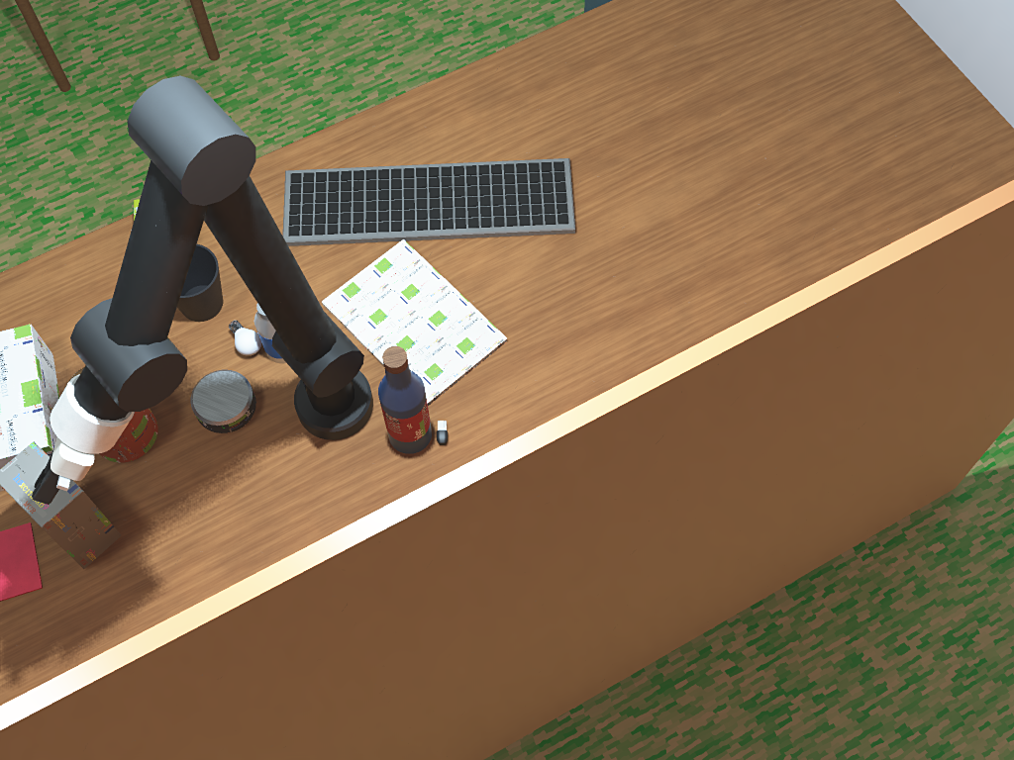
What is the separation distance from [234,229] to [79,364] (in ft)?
2.131

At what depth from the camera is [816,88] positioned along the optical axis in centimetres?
199.7

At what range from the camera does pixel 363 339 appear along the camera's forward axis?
5.891 feet

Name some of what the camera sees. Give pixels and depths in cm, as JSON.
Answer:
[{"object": "keyboard", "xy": [428, 202], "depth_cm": 189.3}, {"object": "book", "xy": [415, 319], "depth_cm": 181.0}]

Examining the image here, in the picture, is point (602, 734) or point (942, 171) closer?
point (942, 171)

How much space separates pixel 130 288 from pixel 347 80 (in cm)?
208.6

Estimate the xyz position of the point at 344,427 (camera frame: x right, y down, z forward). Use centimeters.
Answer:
(-22.1, 6.5, 171.0)

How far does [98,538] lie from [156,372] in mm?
467

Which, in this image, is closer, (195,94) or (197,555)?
(195,94)

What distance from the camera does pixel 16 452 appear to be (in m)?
1.636

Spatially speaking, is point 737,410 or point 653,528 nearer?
point 737,410

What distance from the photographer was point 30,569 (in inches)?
65.24

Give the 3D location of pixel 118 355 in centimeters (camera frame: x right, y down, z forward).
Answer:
(-38.3, -2.4, 124.3)

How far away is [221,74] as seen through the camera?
3204 millimetres

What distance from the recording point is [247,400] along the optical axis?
1.728 metres

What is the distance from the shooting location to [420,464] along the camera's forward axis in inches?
67.72

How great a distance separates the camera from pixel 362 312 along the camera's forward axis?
1.816m

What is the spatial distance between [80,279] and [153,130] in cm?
79.5
